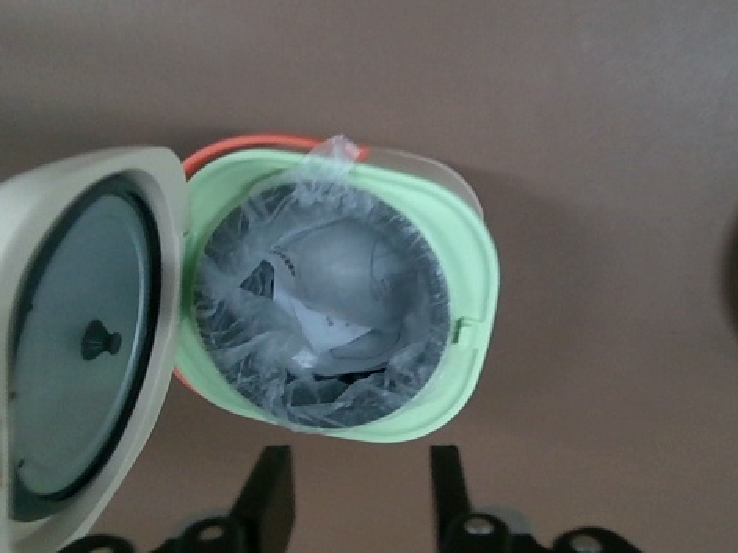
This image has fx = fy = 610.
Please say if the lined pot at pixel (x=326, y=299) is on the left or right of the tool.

Left.

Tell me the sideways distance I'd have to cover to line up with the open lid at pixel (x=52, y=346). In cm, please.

Left: 13.5 cm.

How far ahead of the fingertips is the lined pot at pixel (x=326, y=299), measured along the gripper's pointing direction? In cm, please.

17.3 cm.

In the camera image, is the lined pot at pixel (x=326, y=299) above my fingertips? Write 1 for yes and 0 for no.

1.

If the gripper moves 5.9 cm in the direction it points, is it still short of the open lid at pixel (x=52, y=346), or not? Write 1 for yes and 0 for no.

1

